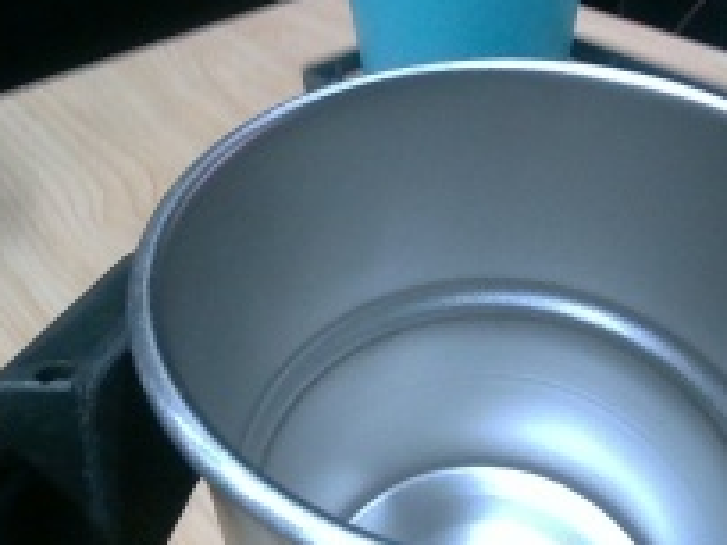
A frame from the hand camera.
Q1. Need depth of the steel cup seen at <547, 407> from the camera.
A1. 12.9 cm.

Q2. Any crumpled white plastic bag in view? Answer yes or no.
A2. No.

